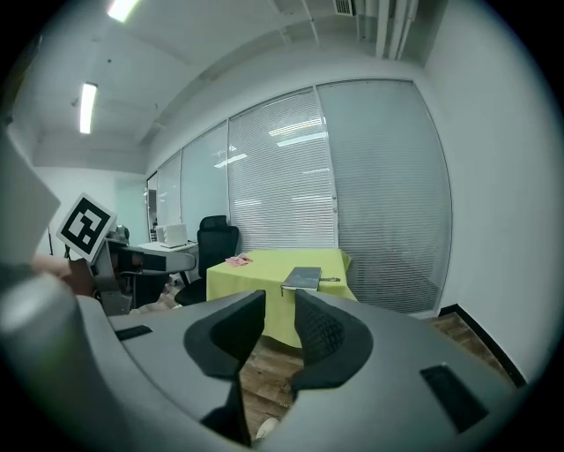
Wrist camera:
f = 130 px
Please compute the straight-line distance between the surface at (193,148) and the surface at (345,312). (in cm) roughly 241.8 cm
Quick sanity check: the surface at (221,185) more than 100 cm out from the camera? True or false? True.
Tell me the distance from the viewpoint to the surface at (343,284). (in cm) Close to 47.6 cm.
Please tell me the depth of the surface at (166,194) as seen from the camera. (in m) It's roughly 1.985 m from the lens.
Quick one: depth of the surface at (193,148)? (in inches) It's 65.0 in away.
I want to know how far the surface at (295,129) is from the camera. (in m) Approximately 1.099 m.
